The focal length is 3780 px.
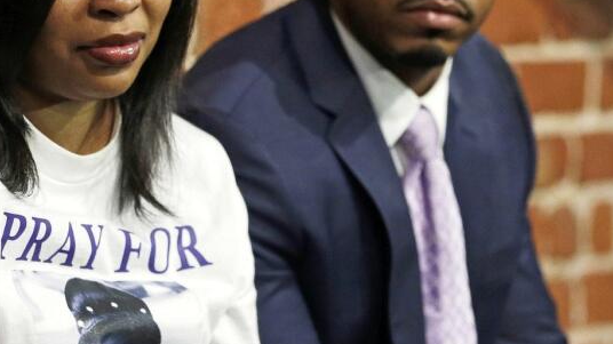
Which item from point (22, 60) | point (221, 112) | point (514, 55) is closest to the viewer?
point (22, 60)

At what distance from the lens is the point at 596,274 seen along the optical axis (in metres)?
6.25

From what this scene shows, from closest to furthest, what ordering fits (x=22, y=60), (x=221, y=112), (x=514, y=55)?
(x=22, y=60), (x=221, y=112), (x=514, y=55)

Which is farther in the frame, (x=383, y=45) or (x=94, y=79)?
(x=383, y=45)

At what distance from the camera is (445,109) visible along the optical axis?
463 cm

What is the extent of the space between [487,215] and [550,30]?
143 cm

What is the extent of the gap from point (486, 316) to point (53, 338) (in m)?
1.39

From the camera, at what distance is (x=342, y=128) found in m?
4.32

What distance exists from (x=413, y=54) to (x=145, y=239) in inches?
35.1

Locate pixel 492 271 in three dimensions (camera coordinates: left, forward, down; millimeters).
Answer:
(-228, 4644, 122)

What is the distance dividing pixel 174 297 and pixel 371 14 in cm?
93

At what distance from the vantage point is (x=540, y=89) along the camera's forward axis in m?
5.98

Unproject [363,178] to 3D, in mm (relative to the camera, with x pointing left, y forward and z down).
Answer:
(-64, 4275, 8)

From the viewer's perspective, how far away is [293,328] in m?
4.17

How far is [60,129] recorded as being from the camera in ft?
11.7

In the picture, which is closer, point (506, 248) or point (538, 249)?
point (506, 248)

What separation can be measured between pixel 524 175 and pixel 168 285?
4.25ft

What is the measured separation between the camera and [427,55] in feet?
14.5

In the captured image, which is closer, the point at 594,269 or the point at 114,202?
the point at 114,202

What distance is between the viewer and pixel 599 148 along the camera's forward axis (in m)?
6.21

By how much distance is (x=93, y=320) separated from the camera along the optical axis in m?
3.41

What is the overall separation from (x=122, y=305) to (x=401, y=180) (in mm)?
1029

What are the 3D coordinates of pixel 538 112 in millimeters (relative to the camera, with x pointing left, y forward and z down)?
(-366, 5983, -94)
